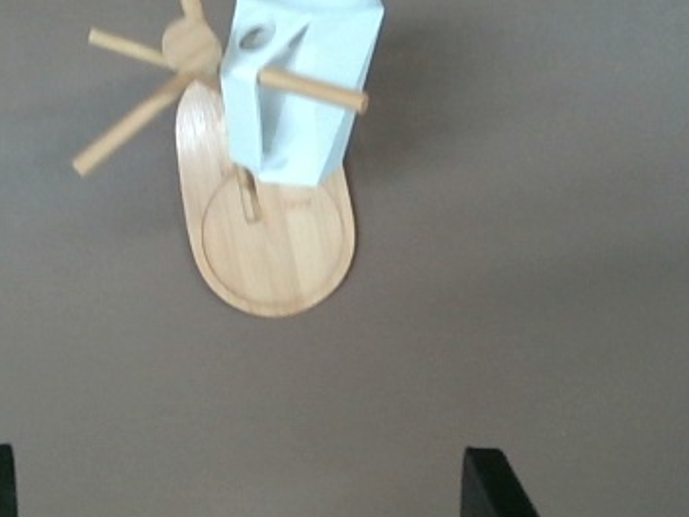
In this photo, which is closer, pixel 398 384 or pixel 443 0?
pixel 443 0

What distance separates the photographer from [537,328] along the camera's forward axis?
25.87 inches

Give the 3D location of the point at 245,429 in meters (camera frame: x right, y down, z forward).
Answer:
(-0.086, 0.147, 0.662)

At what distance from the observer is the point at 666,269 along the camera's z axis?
0.654 meters

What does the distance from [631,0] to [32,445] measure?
63.3 centimetres

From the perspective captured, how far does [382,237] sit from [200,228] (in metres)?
0.153

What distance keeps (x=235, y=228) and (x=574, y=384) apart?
0.315m

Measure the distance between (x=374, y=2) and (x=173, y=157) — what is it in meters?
0.293

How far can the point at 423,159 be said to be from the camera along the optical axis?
0.635 m

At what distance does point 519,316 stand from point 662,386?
135 millimetres

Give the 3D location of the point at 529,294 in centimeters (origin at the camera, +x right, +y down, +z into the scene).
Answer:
(15.4, 2.9, 65.3)

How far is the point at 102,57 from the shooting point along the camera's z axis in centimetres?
61.4

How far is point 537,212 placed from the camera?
644 mm

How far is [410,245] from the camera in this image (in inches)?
25.36

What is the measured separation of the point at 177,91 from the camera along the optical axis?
0.386 metres

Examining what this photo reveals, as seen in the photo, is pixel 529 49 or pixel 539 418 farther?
pixel 539 418

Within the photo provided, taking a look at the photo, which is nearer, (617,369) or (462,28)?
(462,28)

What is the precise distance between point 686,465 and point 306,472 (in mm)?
323

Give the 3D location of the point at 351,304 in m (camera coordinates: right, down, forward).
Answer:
(0.005, 0.038, 0.650)

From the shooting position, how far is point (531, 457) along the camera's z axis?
0.673 metres

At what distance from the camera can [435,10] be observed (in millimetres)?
619
